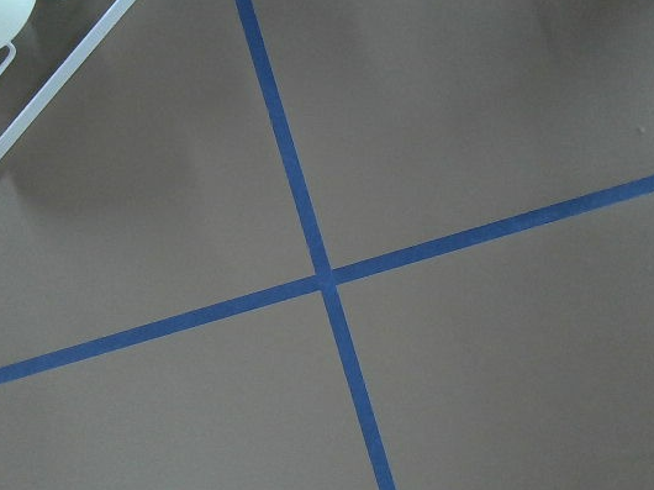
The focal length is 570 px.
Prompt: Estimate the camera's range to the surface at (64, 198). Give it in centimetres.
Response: 36.3 centimetres

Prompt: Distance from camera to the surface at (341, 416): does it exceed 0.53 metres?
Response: No

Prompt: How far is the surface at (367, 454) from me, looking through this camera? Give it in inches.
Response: 13.9 inches

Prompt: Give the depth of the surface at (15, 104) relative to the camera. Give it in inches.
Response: 14.4 inches

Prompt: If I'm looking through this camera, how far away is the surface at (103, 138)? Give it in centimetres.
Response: 36.3 centimetres

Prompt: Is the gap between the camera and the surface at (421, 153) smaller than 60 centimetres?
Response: Yes

